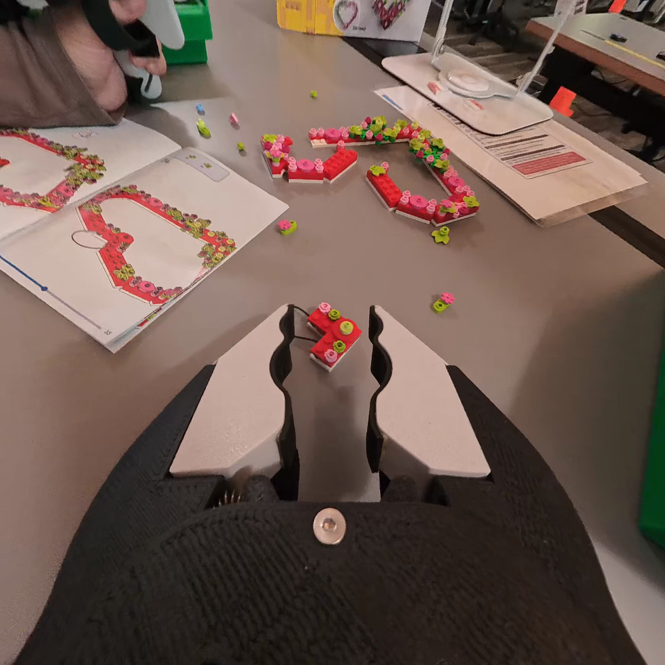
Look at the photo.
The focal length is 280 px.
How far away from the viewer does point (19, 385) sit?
Measured from the camera, point (19, 385) is 147 mm away.
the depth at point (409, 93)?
The distance from the camera to point (409, 93) is 382 mm.
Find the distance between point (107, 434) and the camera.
Point (107, 434) has a depth from the camera of 141 mm.
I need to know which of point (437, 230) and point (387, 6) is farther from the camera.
For point (437, 230) versus point (387, 6), the deeper object is point (387, 6).
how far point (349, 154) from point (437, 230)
Going straight from point (349, 154) to point (437, 230) covers 116 mm.
